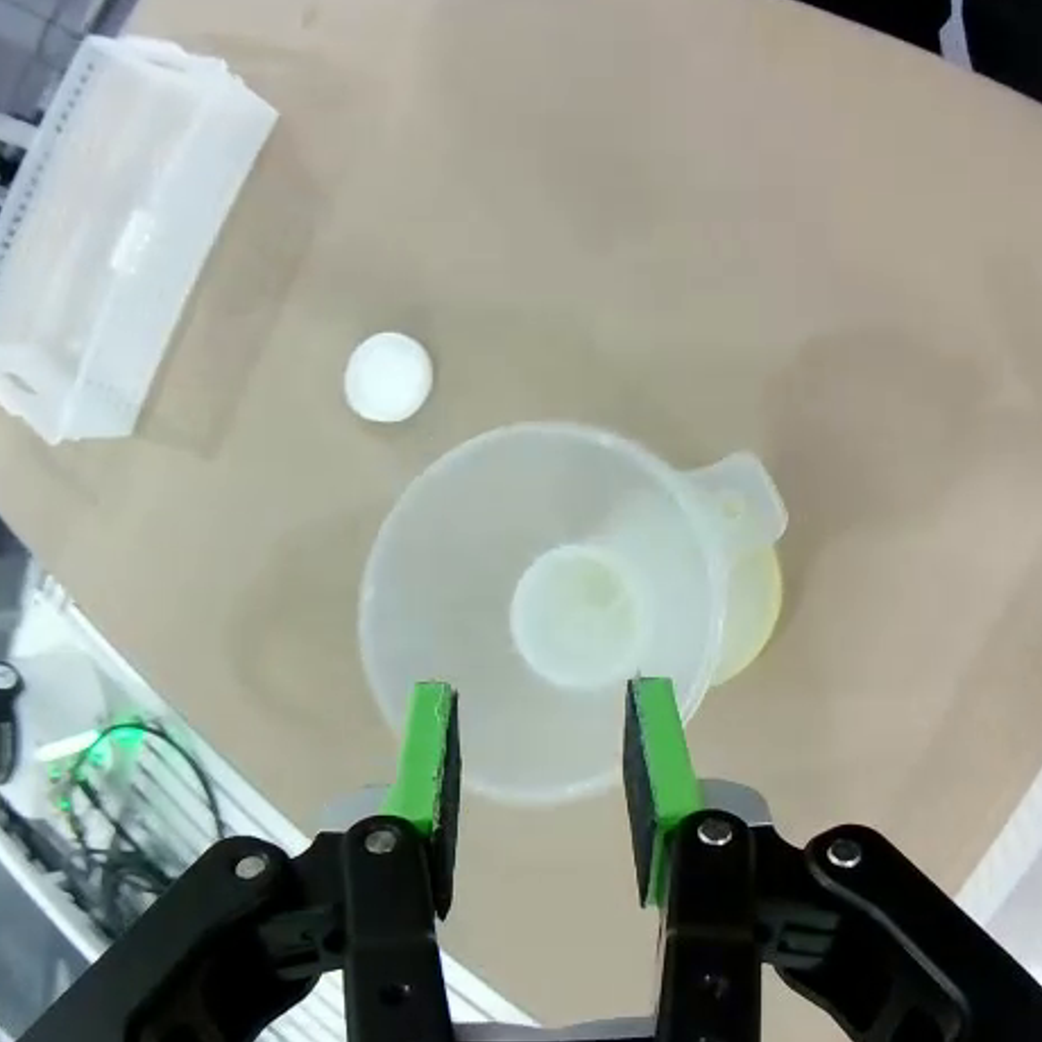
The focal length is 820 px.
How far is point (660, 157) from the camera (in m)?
0.419
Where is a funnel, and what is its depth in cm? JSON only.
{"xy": [553, 567], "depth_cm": 26.1}
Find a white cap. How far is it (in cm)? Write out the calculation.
Position in the image: (386, 374)
Edges: (388, 331), (388, 422)
Span in the image = 422 - 331 = 91 px
True span: about 5.4 cm
Depth = focal length * true span / span in the image = 820 * 5.4 / 91 = 48.7 cm
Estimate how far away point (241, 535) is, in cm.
52.8
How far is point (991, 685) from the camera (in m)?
0.347
